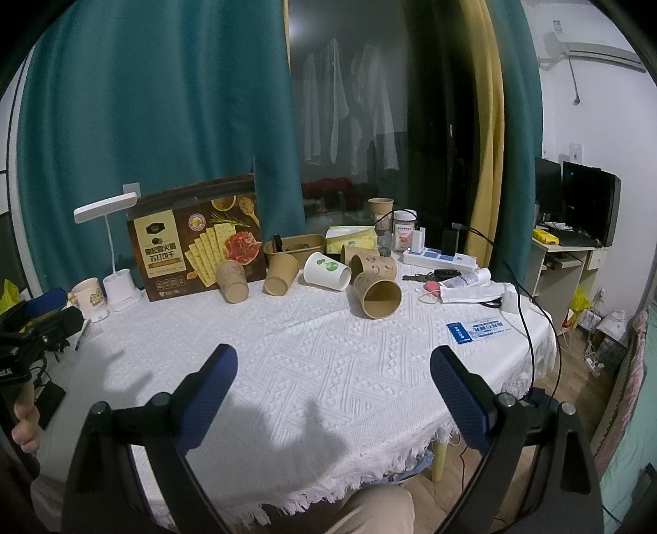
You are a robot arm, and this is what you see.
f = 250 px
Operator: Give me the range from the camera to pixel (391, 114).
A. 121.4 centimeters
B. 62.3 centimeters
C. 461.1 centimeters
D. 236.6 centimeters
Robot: A
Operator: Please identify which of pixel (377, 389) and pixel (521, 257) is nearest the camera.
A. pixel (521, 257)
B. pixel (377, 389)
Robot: B
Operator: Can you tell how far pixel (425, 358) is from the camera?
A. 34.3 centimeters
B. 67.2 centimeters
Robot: A
